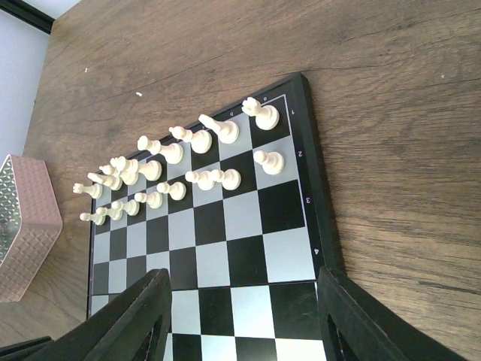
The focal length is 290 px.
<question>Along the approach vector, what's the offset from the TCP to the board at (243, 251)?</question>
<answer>9.5 centimeters</answer>
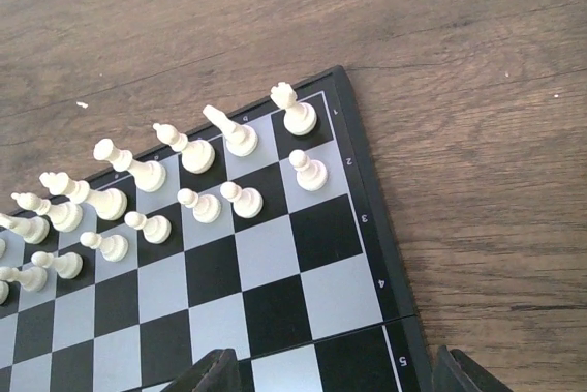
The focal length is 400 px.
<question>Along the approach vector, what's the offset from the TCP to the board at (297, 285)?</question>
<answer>8.8 centimeters</answer>
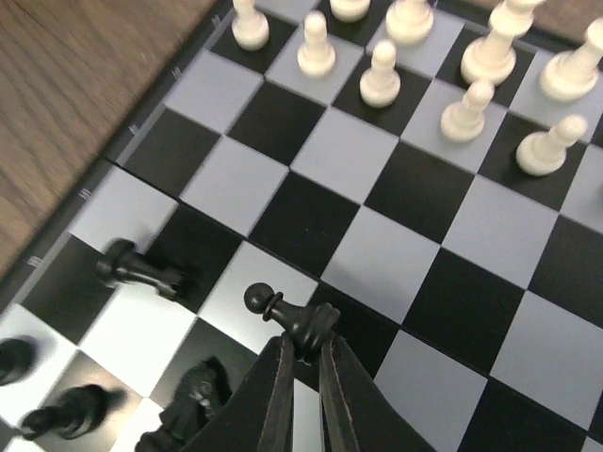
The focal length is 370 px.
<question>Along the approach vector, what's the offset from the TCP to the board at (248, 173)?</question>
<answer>6.8 centimeters</answer>
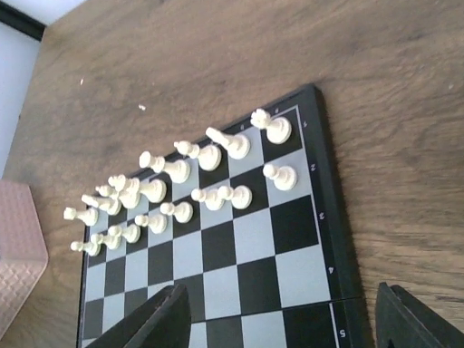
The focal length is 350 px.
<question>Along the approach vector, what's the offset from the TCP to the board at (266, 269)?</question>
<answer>10.7 centimeters</answer>
